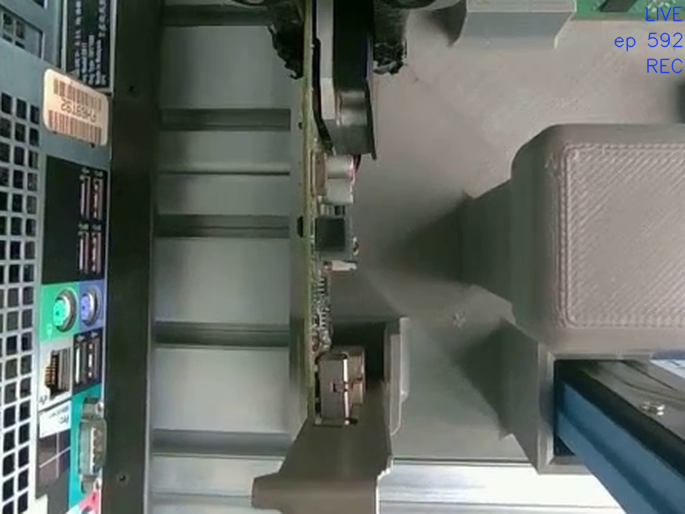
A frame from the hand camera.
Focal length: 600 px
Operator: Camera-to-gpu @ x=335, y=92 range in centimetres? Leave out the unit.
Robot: 13.2
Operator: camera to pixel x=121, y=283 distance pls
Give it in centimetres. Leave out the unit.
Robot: 20.9
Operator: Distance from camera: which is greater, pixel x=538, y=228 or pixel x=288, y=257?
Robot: pixel x=288, y=257
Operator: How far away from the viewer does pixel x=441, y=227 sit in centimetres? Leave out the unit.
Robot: 21.4
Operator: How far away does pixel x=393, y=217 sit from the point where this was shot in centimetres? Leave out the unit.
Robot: 21.5
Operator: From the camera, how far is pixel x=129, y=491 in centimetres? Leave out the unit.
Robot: 21.1
